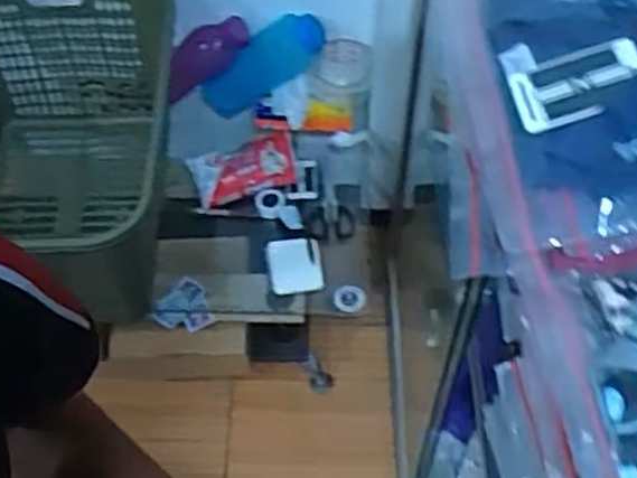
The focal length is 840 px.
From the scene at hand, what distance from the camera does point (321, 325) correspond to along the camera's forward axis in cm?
174.3

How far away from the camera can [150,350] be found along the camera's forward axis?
4.951ft

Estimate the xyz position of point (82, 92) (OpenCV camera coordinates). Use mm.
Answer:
(-438, -272, 1554)

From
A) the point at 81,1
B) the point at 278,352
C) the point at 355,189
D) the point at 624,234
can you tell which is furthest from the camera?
the point at 355,189

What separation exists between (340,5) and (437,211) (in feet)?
2.200

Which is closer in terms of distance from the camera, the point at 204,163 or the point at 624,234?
the point at 624,234

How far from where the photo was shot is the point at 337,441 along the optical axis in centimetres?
162.9

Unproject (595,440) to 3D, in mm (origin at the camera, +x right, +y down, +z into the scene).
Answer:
(152, 111, 463)

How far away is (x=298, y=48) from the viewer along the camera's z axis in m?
1.470

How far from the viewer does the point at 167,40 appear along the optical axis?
148.5 centimetres

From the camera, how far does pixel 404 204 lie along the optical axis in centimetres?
186.3

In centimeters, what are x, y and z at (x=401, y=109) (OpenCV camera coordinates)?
(15.6, -24.4, 158.3)

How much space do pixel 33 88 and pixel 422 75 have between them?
2.328ft

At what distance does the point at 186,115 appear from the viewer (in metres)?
1.682

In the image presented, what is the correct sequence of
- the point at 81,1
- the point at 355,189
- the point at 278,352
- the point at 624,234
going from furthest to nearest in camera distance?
the point at 355,189 > the point at 278,352 > the point at 81,1 > the point at 624,234

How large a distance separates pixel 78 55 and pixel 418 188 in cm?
79.0

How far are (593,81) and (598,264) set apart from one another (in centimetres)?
12.7

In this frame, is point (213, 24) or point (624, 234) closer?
point (624, 234)

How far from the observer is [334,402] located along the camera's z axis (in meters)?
1.677

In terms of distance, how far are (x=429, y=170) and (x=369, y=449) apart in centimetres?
58.9

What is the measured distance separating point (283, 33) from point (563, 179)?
3.284 feet

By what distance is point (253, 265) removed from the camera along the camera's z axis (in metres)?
1.609

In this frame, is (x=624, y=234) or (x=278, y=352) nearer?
(x=624, y=234)
